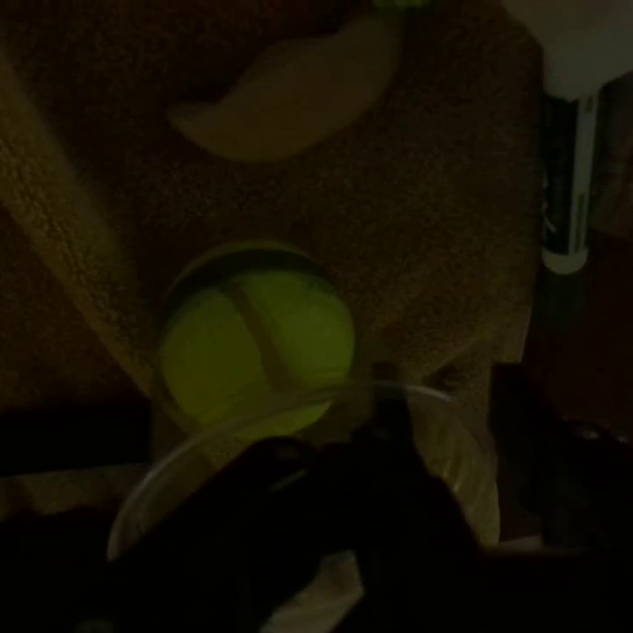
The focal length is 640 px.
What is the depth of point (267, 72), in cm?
17.2
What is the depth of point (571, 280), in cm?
25.7
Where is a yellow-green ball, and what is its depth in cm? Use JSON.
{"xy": [259, 343], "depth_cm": 19.2}
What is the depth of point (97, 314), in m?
0.217
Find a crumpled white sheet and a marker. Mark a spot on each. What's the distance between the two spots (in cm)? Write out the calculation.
Crumpled white sheet: at (620, 40), depth ~ 16.2 cm
Marker: at (569, 177), depth ~ 21.4 cm
Difference in the image plane ~ 2.4 cm
Depth difference = 21.4 - 16.2 = 5.2 cm
Distance = sqrt(difference in the image plane**2 + depth difference**2) = sqrt(2.4**2 + 5.2**2) = 5.7 cm
